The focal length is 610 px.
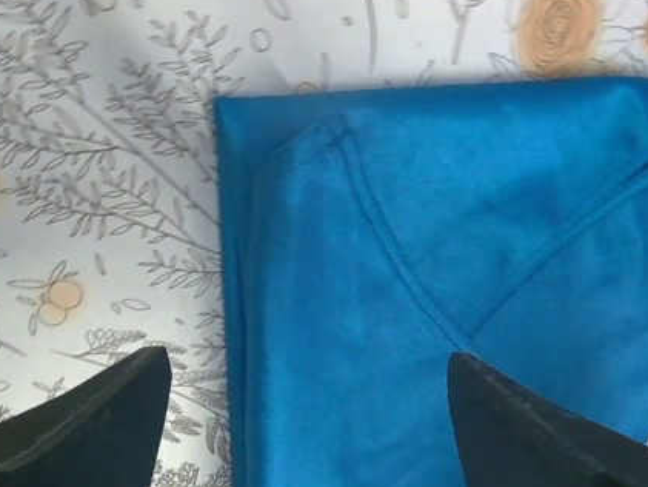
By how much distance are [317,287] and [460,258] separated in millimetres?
67

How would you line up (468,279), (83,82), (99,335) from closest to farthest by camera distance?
(83,82) → (99,335) → (468,279)

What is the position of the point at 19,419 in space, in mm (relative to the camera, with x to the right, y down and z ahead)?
(-49, 29, 94)

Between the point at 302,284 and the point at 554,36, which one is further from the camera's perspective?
the point at 554,36

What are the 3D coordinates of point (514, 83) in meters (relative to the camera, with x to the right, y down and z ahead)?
(0.068, -0.057, 0.222)

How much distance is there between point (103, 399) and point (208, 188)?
98 mm

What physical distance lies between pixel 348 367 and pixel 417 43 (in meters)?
0.119

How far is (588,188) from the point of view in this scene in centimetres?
25.0

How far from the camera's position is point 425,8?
0.203m

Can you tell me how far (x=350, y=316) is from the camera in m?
0.224

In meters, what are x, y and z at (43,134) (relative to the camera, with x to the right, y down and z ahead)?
(-0.077, -0.030, 0.167)

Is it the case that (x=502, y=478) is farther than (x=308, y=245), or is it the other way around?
(x=308, y=245)

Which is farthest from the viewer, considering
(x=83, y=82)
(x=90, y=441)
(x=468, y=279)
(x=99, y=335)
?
(x=468, y=279)

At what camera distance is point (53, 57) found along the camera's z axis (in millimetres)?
162

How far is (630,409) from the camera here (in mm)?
342

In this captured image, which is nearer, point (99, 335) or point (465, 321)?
point (99, 335)

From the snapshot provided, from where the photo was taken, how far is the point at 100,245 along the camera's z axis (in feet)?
0.602

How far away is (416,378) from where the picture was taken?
0.254 metres

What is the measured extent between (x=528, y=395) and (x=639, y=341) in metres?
0.248

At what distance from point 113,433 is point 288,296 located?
0.100 metres

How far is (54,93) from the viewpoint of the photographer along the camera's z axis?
0.540 feet

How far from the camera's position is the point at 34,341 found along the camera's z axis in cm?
18.4
